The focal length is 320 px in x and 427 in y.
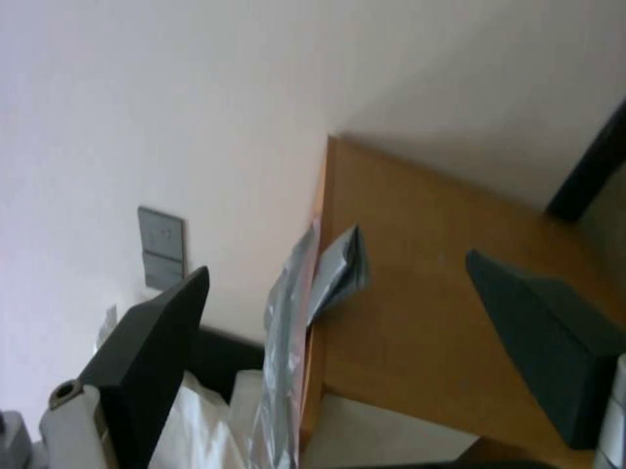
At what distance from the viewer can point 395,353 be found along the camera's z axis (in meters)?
0.299

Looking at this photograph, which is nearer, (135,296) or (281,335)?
(281,335)

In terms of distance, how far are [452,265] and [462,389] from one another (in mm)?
131

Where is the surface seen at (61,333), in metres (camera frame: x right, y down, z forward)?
(-0.695, 0.205, 0.869)

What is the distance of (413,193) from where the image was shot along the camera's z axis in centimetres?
46.7

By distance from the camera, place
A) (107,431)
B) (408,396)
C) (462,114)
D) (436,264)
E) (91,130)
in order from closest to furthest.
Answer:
(107,431)
(408,396)
(436,264)
(462,114)
(91,130)

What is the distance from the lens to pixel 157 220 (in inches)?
24.82

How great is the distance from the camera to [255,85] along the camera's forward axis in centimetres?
47.9

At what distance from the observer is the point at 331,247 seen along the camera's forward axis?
0.309 meters

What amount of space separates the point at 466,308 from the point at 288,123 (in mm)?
325

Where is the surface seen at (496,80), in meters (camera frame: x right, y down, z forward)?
(0.257, -0.163, 0.443)

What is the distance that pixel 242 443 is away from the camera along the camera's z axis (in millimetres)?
658

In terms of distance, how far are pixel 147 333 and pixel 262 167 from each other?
0.481 m

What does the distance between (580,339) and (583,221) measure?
59.8 centimetres

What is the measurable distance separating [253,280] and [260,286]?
0.021 meters

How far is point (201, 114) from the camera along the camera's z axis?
0.511 meters

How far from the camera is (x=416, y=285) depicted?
0.358m

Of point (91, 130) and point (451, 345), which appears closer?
point (451, 345)

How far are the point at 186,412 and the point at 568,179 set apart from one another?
2.655ft

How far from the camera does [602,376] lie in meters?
0.071

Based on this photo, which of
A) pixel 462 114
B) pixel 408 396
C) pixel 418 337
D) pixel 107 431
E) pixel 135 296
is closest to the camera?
pixel 107 431

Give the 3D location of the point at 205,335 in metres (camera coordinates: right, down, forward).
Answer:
(-0.271, 0.189, 0.793)

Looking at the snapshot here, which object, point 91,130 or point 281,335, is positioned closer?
point 281,335
